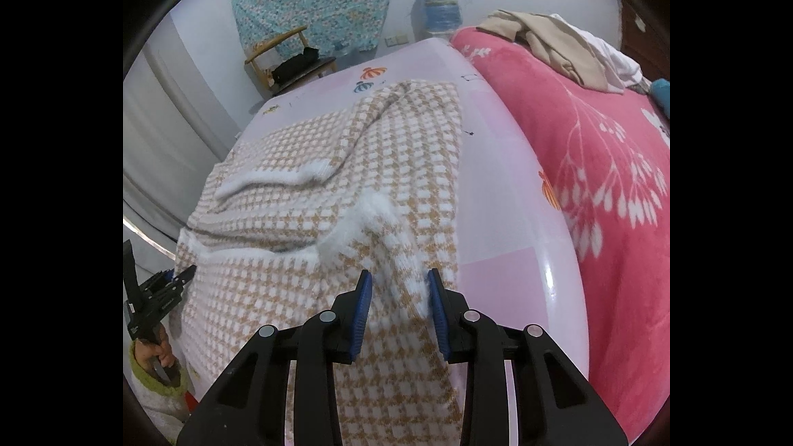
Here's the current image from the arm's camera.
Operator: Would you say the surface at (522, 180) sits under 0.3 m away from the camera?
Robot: yes
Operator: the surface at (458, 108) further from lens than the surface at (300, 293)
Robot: yes
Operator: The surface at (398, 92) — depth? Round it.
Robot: about 0.20 m
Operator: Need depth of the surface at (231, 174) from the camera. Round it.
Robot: about 0.22 m
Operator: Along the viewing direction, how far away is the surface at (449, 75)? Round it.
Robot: about 0.25 m
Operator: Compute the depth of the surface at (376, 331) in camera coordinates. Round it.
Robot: about 0.12 m
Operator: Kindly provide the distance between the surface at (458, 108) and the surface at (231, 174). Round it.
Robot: about 0.31 m
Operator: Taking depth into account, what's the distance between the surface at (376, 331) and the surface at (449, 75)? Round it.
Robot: about 0.33 m
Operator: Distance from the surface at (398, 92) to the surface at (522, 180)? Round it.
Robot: about 0.16 m
